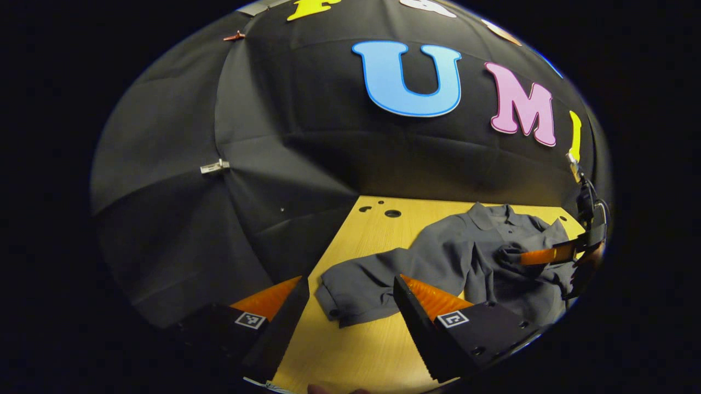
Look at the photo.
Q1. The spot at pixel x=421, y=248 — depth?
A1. Around 369 millimetres.

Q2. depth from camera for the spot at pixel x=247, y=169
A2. It's about 517 millimetres away.

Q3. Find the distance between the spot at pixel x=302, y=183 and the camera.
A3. Depth: 618 millimetres.

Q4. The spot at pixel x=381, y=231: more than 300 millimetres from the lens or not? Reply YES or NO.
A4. YES.

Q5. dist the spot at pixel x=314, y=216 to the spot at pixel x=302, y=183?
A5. Around 160 millimetres.

